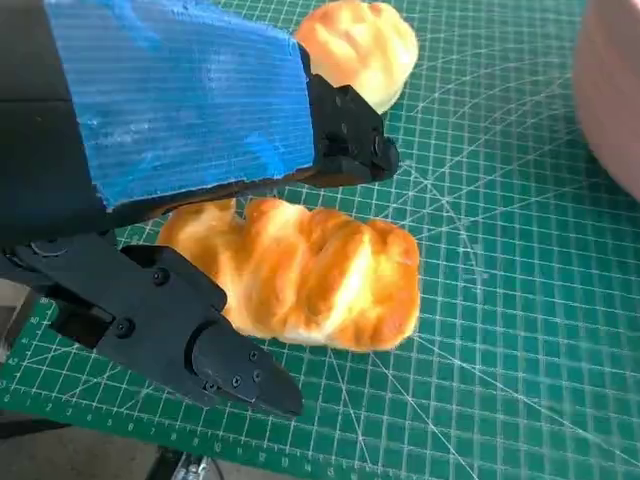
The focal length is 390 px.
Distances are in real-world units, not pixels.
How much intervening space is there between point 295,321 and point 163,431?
8.3 centimetres

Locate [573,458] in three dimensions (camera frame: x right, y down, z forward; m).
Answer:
(0.105, 0.089, 0.160)

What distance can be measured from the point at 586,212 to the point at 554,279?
0.048m

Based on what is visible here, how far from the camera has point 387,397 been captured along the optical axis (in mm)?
170

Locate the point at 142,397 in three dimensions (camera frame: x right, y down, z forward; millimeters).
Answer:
(-77, 68, 170)

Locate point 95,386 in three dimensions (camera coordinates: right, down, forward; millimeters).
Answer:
(-99, 64, 172)

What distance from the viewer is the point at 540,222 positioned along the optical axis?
0.687 ft

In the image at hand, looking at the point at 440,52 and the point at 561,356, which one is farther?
the point at 440,52

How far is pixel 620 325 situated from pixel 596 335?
0.045ft

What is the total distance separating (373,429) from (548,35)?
0.953ft

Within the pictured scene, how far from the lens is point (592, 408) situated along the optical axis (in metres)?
0.168

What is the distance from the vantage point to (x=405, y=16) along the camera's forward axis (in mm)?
286

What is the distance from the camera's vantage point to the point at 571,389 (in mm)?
172

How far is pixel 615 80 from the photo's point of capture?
0.516 feet

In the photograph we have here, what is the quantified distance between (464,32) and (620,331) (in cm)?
21.8

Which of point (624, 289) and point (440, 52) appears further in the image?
point (440, 52)

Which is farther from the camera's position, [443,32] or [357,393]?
[443,32]

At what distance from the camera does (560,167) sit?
0.741 feet

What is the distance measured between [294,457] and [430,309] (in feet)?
0.293

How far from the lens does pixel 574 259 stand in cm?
20.0

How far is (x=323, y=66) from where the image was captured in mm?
205
